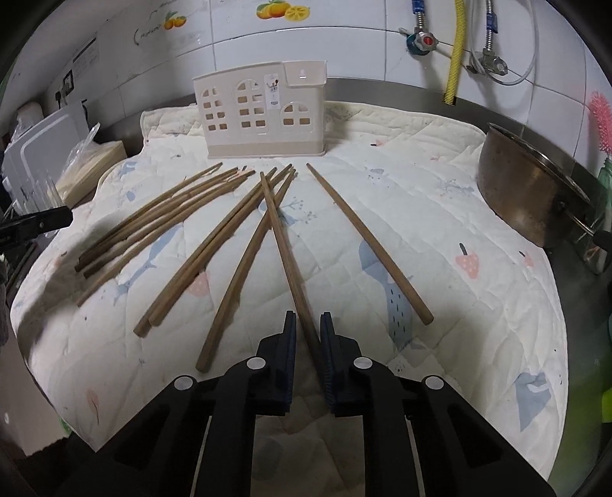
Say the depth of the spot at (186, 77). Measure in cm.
35.1 centimeters
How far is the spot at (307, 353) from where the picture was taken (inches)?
4.9 inches
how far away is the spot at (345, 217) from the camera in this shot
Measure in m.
0.208 meters
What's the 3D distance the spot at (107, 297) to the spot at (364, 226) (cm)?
23.5 centimeters
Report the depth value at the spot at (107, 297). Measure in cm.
15.1 centimeters
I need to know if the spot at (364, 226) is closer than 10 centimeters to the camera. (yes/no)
no
